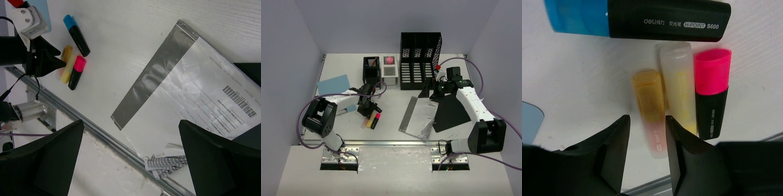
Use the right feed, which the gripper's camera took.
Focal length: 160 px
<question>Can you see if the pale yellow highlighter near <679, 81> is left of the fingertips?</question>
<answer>No.</answer>
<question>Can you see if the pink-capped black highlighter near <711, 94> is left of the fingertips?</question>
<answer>No.</answer>
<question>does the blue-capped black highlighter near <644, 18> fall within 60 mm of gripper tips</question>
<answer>No.</answer>
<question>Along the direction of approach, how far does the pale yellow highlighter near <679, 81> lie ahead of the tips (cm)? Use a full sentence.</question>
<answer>The along-axis distance from the fingertips to the pale yellow highlighter near <679, 81> works out to 0.8 cm.</answer>
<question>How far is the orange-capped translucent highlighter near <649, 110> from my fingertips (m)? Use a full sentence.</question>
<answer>Right now, the orange-capped translucent highlighter near <649, 110> is 0.017 m from the gripper tips.</answer>
